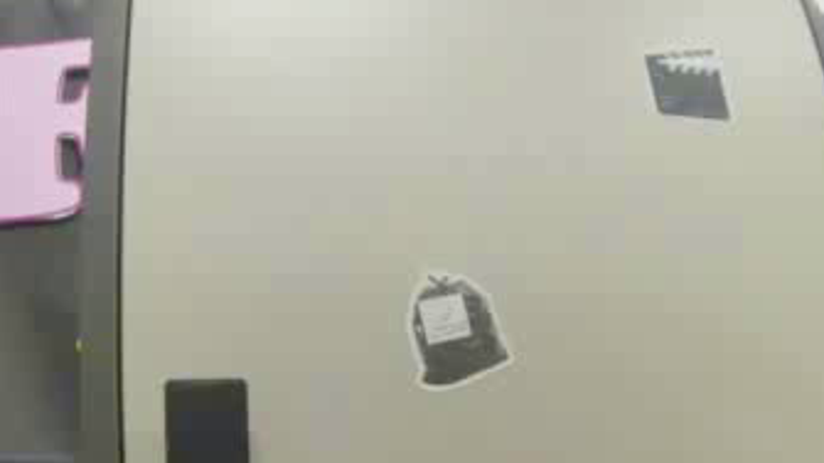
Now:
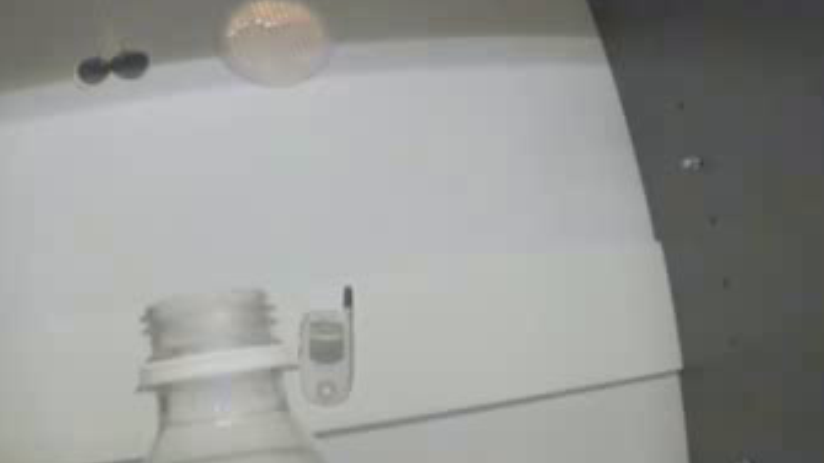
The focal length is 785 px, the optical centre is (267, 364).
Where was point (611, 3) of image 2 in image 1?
hidden
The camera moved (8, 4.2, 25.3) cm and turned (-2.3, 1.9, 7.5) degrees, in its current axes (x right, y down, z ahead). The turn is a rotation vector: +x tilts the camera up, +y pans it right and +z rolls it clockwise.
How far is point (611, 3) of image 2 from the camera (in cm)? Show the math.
Match in image 1: hidden, so can't triangulate
Estimated depth ≈ 39.4 cm
